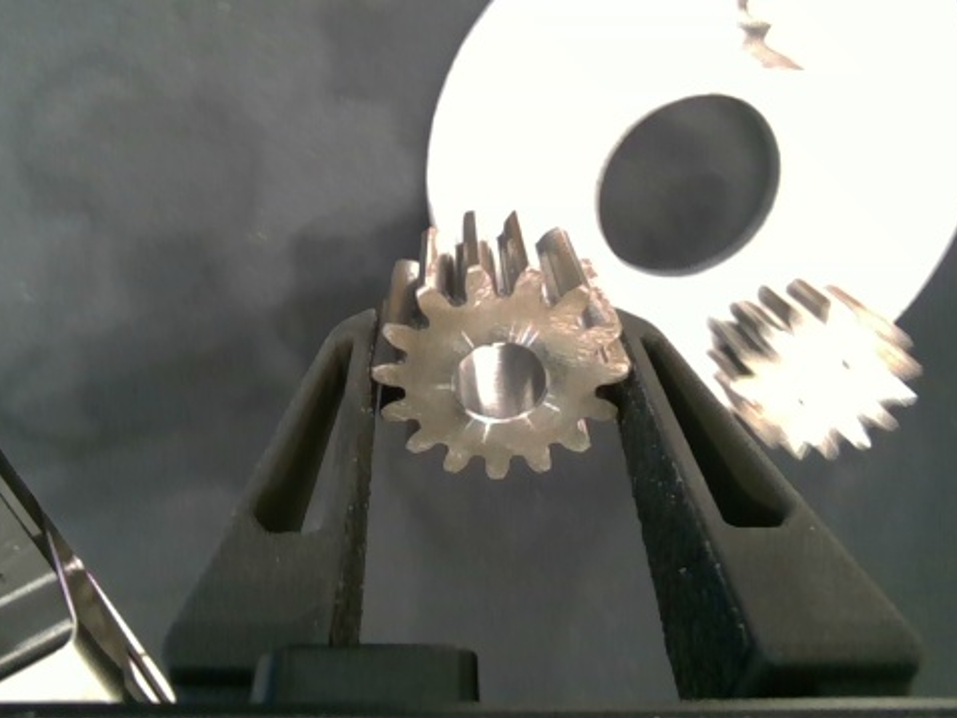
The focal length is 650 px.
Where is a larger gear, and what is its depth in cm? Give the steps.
Pixel: (498, 321)
Endpoints: (384, 324), (628, 370)
Size in the image = sqrt((628 - 384)^2 + (370 - 324)^2) = 248 px
True size ≈ 3.9 cm
Distance from the camera = focal length * true size / size in the image = 650 * 3.9 / 248 = 10.2 cm
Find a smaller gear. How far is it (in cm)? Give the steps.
Pixel: (815, 364)
Endpoints: (774, 290), (863, 448)
Size in the image = sqrt((863 - 774)^2 + (448 - 290)^2) = 181 px
True size ≈ 4.7 cm
Distance from the camera = focal length * true size / size in the image = 650 * 4.7 / 181 = 16.9 cm
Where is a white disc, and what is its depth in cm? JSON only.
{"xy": [566, 71], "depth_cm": 16.6}
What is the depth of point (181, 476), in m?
0.239
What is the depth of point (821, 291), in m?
0.173
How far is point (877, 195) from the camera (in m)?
0.172
